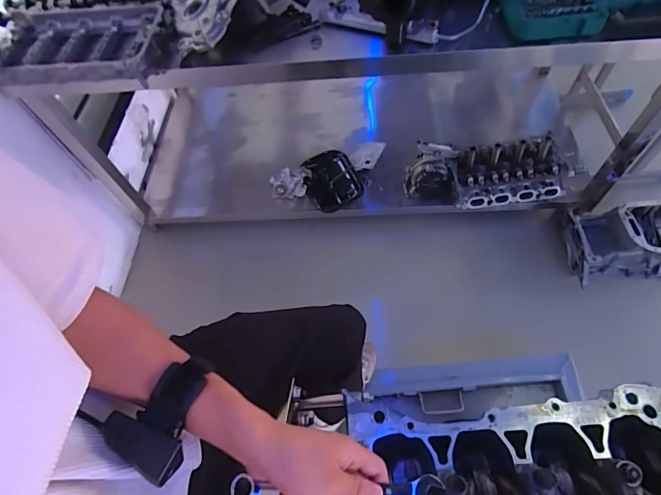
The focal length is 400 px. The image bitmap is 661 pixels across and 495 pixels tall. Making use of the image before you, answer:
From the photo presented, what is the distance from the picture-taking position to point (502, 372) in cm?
111.7

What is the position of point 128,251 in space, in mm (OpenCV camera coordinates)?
(-828, 12, 1675)

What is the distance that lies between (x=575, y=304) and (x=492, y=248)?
380mm

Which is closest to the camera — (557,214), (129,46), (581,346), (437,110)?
(129,46)

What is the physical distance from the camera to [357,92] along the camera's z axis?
1.775 metres

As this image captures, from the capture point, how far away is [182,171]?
169.1cm

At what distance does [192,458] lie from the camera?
0.396 m

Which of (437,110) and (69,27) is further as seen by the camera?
(437,110)

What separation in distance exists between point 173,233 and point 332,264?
2.264ft

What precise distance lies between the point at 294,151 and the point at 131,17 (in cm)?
77.0

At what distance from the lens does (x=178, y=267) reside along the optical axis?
1781 mm

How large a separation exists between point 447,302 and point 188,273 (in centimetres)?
116.3

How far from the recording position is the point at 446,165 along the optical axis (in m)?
1.410

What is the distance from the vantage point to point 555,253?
59.82 inches

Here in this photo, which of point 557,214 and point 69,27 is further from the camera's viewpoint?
point 557,214

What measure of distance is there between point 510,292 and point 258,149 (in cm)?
122.9

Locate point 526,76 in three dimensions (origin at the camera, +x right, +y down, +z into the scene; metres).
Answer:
(0.850, -0.741, 1.658)

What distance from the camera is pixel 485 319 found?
176.3 cm

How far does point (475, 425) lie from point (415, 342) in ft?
4.655

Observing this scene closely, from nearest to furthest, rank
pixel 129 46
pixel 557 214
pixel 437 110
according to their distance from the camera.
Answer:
1. pixel 129 46
2. pixel 557 214
3. pixel 437 110

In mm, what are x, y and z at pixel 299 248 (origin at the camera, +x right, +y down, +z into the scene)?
(-133, 0, 1780)

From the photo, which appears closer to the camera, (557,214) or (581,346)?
(557,214)

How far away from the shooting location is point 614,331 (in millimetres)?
1509
